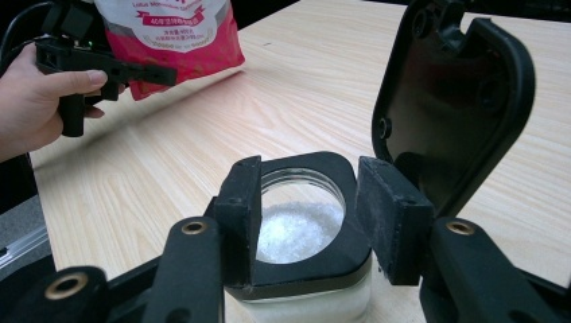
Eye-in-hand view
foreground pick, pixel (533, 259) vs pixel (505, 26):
pixel (533, 259)
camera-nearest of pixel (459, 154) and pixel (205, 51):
pixel (459, 154)
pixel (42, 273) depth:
352 millimetres
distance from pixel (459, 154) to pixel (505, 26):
428 millimetres
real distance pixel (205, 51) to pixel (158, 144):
130 millimetres
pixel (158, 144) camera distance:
352 millimetres
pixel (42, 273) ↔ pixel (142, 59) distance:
285 millimetres
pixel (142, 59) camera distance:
341 millimetres
